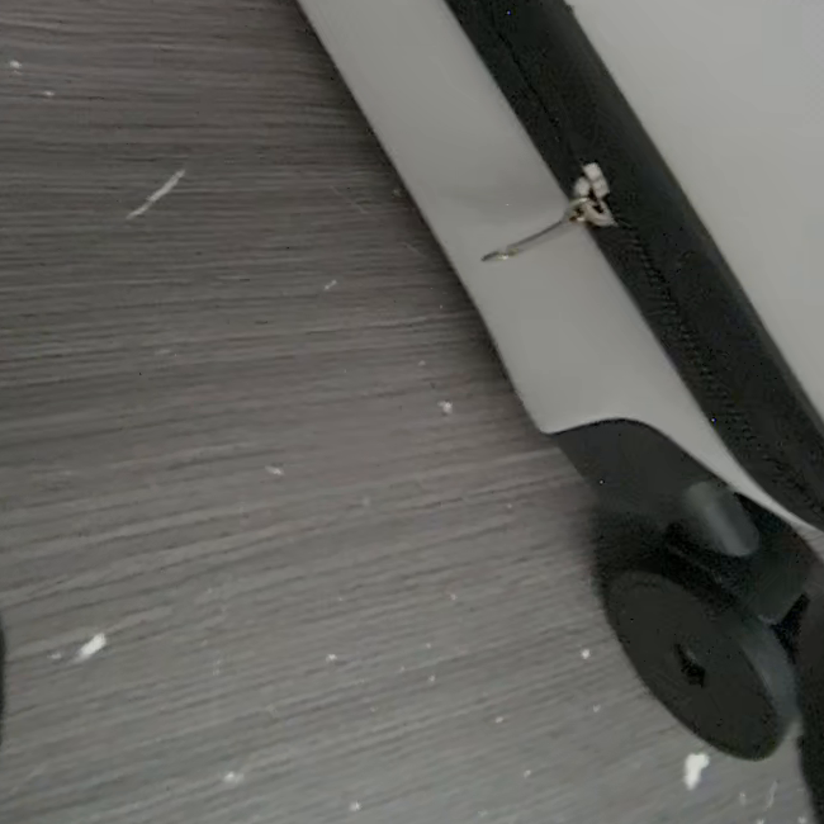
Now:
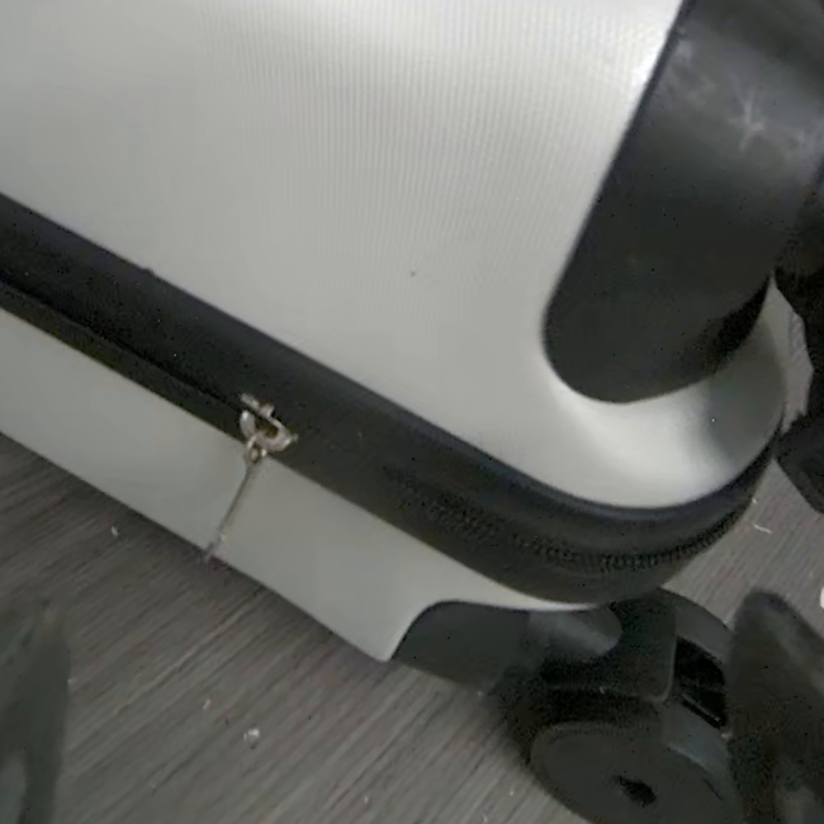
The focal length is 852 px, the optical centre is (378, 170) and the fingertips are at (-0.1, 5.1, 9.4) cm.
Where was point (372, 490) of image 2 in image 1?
[656, 310]
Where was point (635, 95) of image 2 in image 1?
out of view
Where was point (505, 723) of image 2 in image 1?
[598, 538]
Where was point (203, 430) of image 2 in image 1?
[533, 161]
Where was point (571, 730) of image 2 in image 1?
[666, 588]
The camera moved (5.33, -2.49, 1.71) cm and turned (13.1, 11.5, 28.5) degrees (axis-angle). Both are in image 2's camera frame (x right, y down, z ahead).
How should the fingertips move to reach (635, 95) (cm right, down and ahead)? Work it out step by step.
Same point in image 1: out of view, so can't triangulate
Depth ~ 12.2 cm
Right of the camera = (x - centre x) * depth / focal length = (635 - 378) * 12.2 / 852 = 3.7 cm
Down from the camera = (y - centre y) * depth / focal length = (95 - 170) * 12.2 / 852 = -1.1 cm
Offset = (right, down, depth) - fingertips = (3.7, -1.1, 12.2) - (-0.1, 5.1, 9.4) = (3.8, -6.2, 2.8) cm
Would closing now pinch that exact spot? no
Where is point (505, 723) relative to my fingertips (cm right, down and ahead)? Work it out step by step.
Same point in image 1: (598, 538)
Lens distortion: small, but non-square pixels can throw off triangulation
Depth ~ 26.4 cm
Right of the camera ~ 3.9 cm
Down from the camera ~ 16.1 cm
Offset = (right, down, depth) - fingertips = (3.9, 16.1, 26.4) - (-0.1, 5.1, 9.4) = (4.0, 11.0, 17.0) cm
Would closing now pinch that exact spot? no
